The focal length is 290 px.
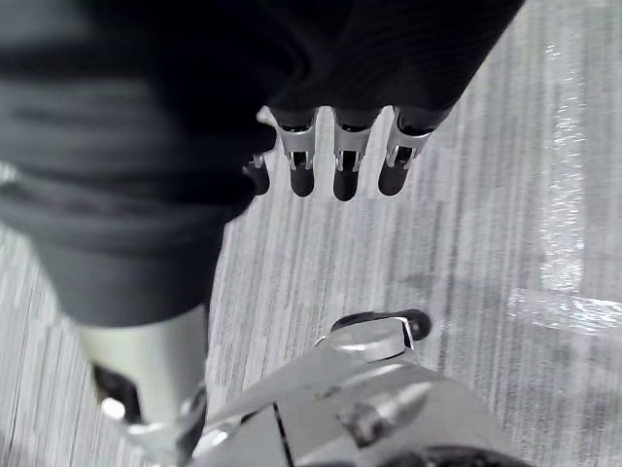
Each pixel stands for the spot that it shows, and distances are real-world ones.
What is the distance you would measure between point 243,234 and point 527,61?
68.6 centimetres

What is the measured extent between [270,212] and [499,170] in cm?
47.7

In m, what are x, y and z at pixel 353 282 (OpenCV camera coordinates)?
(0.104, 0.078, 0.607)

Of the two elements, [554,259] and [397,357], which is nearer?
[397,357]

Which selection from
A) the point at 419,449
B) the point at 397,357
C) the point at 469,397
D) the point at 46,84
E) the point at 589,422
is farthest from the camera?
the point at 589,422

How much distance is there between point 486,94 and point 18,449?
4.977 ft

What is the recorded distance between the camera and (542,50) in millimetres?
547

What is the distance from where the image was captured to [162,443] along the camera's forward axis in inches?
2.85

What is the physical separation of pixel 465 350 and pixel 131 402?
1.879ft

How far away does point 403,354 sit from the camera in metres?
0.300

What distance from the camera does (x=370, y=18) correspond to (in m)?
0.061

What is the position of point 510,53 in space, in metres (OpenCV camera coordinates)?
(0.404, -0.372, 0.567)

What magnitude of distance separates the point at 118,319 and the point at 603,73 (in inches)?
30.99

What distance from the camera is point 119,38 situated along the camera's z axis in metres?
0.042

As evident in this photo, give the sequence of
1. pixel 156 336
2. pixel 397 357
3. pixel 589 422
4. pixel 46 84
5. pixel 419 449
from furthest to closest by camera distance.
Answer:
pixel 589 422
pixel 397 357
pixel 419 449
pixel 156 336
pixel 46 84

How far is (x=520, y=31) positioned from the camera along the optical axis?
0.567 metres

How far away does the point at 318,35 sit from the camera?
0.060 metres

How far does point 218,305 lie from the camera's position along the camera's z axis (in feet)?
2.386

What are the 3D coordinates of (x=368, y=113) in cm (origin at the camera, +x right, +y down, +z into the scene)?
(2.3, -4.6, 10.3)

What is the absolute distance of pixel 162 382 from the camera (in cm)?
6.8

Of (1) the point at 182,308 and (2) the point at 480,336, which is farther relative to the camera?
(2) the point at 480,336

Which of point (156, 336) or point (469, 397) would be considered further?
point (469, 397)

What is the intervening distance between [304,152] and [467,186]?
0.505 meters
